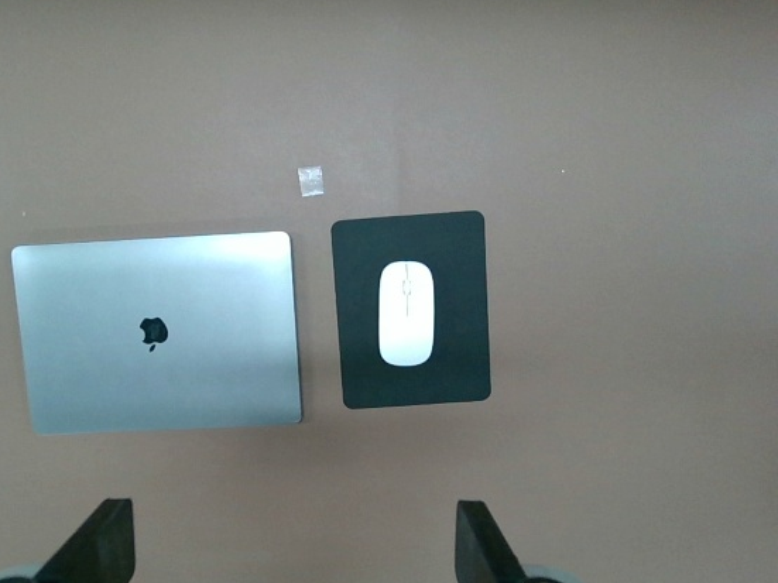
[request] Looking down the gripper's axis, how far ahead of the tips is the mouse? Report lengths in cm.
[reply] Around 43.2 centimeters
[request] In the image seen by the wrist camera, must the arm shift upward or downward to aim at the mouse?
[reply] Up
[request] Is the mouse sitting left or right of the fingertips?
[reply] Right
